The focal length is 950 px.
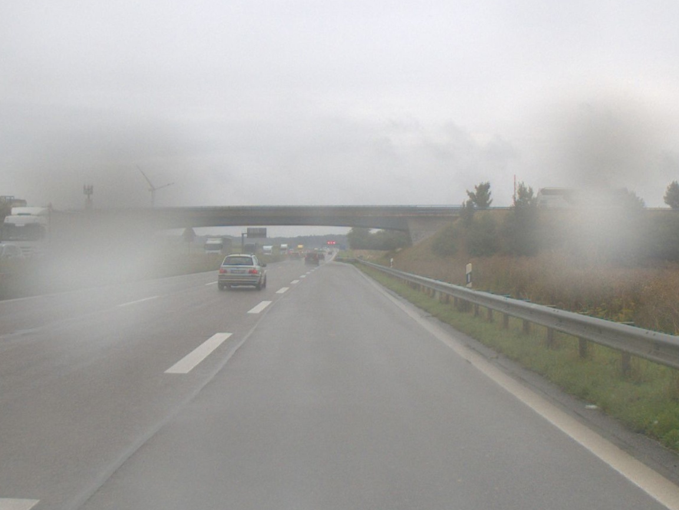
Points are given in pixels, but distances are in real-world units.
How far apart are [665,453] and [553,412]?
1819 mm

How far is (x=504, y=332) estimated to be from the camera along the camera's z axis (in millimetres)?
18235

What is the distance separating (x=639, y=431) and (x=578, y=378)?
2760 millimetres

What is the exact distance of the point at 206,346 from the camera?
15.5 metres

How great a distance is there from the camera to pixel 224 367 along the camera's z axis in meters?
12.9

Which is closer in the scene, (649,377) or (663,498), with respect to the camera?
(663,498)

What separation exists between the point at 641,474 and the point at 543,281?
79.8ft

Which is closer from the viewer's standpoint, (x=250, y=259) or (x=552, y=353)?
(x=552, y=353)

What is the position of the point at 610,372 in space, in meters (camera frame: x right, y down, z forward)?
(3.47, 1.43, 12.15)

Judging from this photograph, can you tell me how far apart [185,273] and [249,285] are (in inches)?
1075

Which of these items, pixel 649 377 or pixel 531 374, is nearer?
pixel 649 377

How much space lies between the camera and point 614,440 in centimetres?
800

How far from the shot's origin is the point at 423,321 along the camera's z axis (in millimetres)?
23450

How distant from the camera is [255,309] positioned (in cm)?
2590

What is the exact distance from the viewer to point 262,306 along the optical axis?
27.2 meters

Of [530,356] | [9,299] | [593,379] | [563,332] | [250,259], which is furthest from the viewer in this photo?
[250,259]

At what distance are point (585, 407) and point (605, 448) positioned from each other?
2227mm

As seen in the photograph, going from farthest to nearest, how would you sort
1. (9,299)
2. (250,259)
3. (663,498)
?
(250,259) > (9,299) > (663,498)

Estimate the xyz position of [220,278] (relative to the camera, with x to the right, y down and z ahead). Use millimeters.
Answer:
(-4598, 875, 36767)

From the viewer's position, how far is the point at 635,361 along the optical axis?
11.6 metres

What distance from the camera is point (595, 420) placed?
9.02m

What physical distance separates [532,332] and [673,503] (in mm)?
11564

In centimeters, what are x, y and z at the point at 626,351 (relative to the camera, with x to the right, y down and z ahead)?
(364, 116, 1204)
